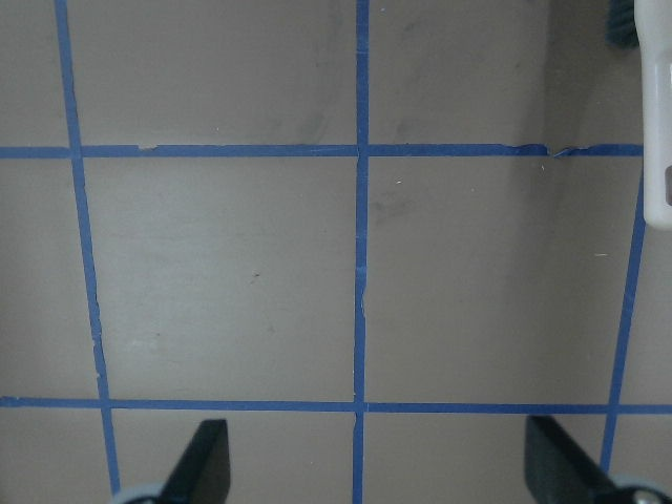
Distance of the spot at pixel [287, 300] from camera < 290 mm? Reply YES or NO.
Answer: NO
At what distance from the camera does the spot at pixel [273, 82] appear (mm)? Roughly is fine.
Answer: 398 mm
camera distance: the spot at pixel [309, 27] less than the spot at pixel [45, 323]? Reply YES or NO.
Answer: YES
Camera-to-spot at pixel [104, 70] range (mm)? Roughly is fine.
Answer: 399 mm
